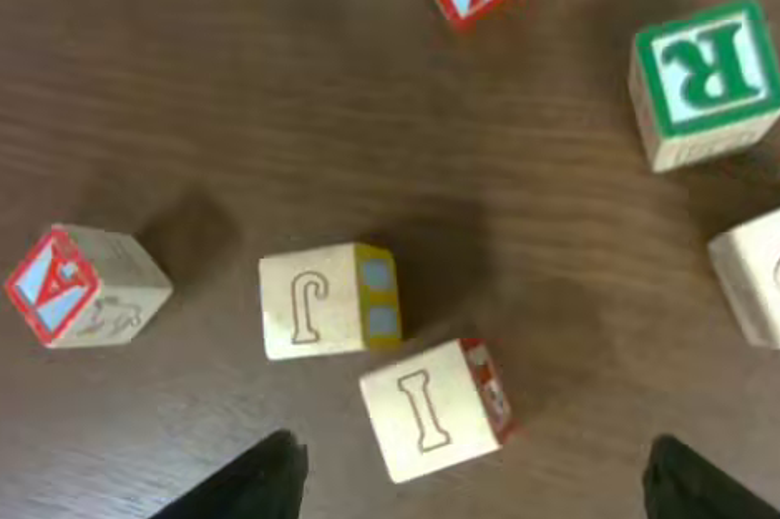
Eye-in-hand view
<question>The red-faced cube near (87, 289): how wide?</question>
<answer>about 4.2 centimeters</answer>
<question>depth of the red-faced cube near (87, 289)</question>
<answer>about 16.9 centimeters</answer>
